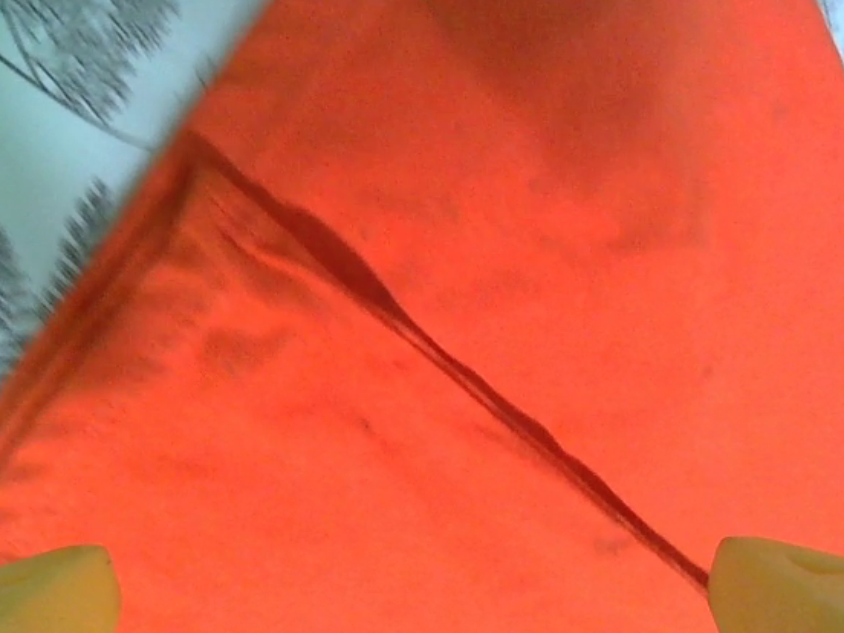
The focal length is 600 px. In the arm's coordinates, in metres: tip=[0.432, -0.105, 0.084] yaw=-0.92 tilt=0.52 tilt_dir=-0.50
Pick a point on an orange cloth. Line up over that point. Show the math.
Orange cloth: at (595, 204)
Where the gripper would land: (286, 431)
Error right in the picture ≈ 0.097 m
Error up in the picture ≈ 0.054 m
Picture right, in the arm's axes = (cos(yaw), sin(yaw)) = (cos(-0.92), sin(-0.92)) = (0.606, -0.796)
Picture up, in the arm's axes = (-sin(yaw), cos(yaw)) = (0.796, 0.606)
Move = error right · picture right + error up · picture up = 0.097 · (0.606, -0.796) + 0.054 · (0.796, 0.606) = (0.102, -0.044) m
Goal = tip + move = (0.432, -0.105) + (0.102, -0.044) = (0.534, -0.149) m
Length of the move = √(0.102² + (-0.044)²) = 0.111 m
Lined up before the move (within 0.02 m)? 0.111 ≥ 0.02, so no
